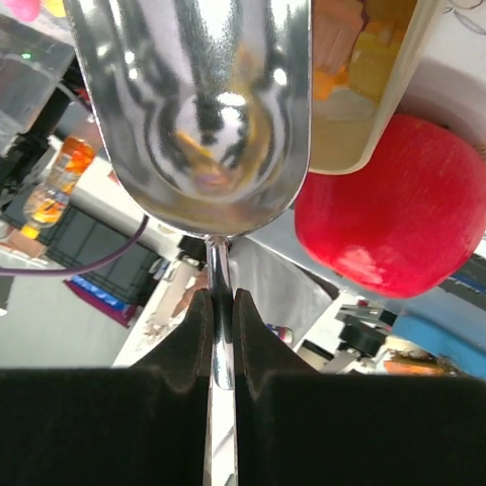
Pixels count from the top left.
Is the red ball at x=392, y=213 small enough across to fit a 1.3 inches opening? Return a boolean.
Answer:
False
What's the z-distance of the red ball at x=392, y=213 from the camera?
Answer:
5.6 inches
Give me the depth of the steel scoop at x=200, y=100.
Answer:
4.1 inches
